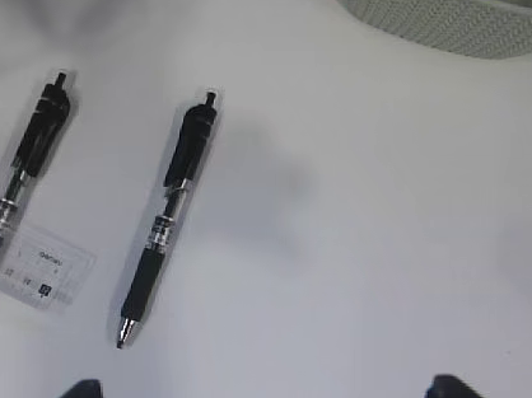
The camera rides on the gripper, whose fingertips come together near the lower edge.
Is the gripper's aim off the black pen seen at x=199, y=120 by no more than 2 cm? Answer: No
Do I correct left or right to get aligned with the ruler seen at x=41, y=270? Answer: My answer: left.
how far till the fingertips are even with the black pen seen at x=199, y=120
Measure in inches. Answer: The black pen seen at x=199, y=120: 9.5 in.
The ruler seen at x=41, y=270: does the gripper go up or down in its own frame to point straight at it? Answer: The gripper should go down.
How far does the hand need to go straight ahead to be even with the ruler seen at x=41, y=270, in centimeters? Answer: 19.8 cm along the approach axis.
